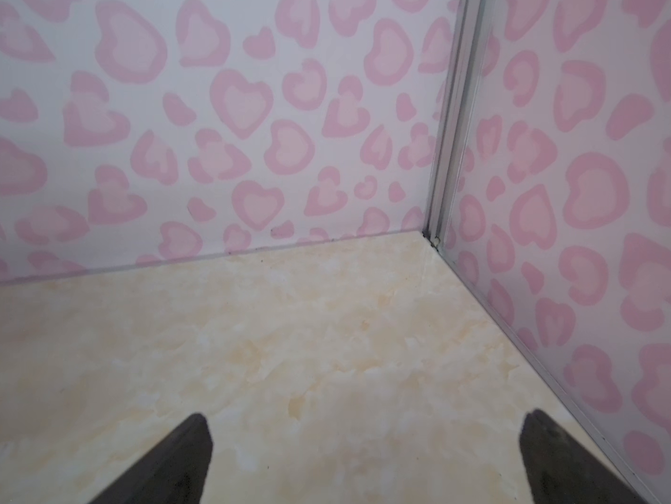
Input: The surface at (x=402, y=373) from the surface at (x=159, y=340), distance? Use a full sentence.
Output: The direct distance between the surface at (x=402, y=373) and the surface at (x=159, y=340) works out to 255 mm.
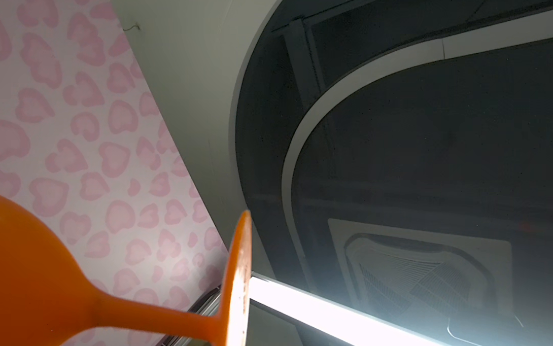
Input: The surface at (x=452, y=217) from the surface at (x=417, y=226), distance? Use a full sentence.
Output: The direct distance between the surface at (x=452, y=217) and the surface at (x=417, y=226) works out to 170 mm.
